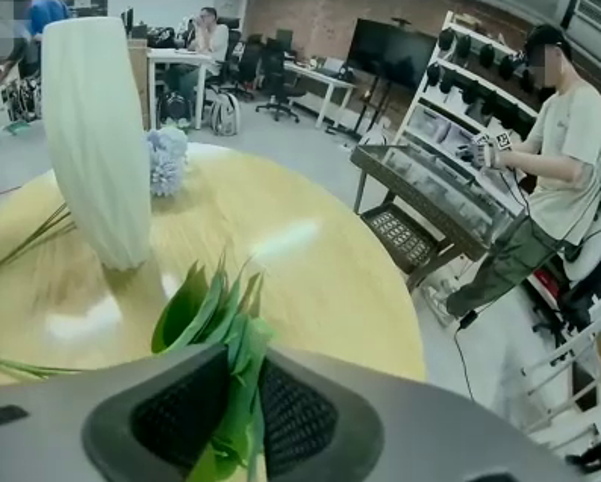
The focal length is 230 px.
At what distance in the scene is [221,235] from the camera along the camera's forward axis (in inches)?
10.85

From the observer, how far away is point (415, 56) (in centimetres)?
234.7

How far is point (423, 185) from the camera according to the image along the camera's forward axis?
2.894 feet

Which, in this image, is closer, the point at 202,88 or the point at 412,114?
the point at 202,88

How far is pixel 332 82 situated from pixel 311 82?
83.2 centimetres

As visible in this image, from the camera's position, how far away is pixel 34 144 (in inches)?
45.68

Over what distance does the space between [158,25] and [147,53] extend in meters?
3.451

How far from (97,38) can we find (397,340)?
1.205 feet

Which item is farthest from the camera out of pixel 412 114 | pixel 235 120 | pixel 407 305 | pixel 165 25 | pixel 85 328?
pixel 165 25

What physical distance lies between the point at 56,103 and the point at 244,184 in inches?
12.01

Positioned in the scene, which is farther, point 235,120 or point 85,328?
point 235,120

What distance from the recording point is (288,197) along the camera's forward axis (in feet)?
1.250

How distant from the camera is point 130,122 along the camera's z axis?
10.8 cm

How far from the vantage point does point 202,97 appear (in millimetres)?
1924

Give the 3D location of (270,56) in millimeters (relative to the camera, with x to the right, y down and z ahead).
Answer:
(-323, -2900, 3016)

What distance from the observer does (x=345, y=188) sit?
2220mm

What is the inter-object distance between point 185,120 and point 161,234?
2230 mm

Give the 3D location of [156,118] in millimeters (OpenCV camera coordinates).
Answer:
(-1362, -1230, 1785)

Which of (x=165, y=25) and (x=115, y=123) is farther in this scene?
(x=165, y=25)

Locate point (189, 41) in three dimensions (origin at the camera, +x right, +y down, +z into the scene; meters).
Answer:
(-1.424, -2.939, 2.397)

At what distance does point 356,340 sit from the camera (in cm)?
24.5

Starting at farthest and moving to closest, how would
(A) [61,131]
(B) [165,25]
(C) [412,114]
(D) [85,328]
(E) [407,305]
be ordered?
(B) [165,25] → (C) [412,114] → (E) [407,305] → (D) [85,328] → (A) [61,131]

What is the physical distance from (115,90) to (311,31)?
4698 mm
